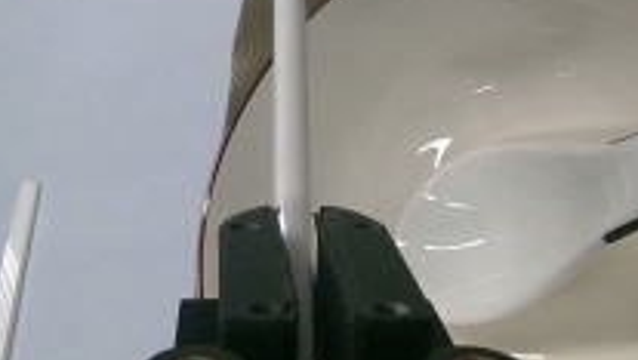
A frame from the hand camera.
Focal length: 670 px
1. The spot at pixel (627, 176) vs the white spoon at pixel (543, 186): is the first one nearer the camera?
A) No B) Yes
B
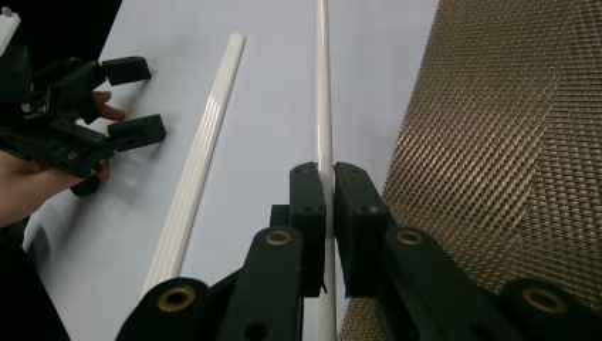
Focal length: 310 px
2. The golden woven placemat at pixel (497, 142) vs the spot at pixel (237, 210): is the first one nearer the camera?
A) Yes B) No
A
